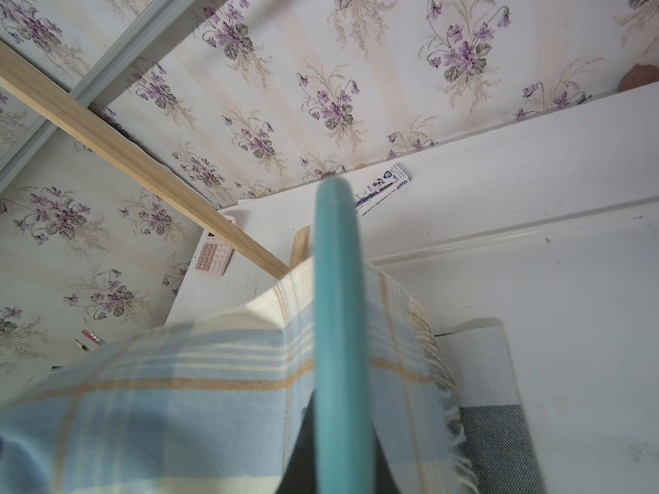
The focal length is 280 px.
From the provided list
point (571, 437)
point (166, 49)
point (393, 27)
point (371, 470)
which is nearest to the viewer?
point (371, 470)

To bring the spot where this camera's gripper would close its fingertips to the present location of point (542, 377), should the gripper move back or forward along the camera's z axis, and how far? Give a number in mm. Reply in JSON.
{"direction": "forward", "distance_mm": 198}

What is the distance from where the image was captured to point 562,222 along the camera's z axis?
343mm

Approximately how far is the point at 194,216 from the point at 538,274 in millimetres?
444

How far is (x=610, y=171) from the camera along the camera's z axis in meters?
0.35

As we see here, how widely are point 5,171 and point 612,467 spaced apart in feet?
3.12

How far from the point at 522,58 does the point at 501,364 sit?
0.41 m

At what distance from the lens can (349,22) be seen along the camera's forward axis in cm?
42.1

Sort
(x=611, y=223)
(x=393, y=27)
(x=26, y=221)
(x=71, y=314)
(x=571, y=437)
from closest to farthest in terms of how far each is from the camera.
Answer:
1. (x=571, y=437)
2. (x=611, y=223)
3. (x=393, y=27)
4. (x=26, y=221)
5. (x=71, y=314)

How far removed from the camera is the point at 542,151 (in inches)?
16.13

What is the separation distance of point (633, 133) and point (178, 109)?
2.598ft

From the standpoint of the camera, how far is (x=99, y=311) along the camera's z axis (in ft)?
2.12

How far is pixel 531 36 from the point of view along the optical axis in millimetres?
390

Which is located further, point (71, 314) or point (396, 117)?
point (71, 314)

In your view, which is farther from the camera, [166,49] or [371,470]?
[166,49]

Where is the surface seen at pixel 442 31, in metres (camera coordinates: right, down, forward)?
(0.167, -0.298, 0.407)

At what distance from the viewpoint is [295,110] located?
0.56 m

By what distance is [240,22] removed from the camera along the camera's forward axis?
0.45 metres

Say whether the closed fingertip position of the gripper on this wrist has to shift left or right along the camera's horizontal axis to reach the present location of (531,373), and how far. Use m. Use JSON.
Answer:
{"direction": "right", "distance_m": 0.217}

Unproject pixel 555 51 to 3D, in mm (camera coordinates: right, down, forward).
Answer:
(328, -266, 398)

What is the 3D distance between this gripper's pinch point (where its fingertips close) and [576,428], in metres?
0.31

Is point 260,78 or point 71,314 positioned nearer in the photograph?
point 260,78

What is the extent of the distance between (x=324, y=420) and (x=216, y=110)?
661mm

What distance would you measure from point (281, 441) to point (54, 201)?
73.5cm

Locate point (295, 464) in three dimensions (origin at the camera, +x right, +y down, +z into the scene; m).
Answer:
(-0.008, 0.047, 0.065)

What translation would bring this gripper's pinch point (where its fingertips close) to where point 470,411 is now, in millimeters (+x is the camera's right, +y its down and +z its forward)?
(152, 116, 205)

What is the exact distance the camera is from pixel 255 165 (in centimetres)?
70.6
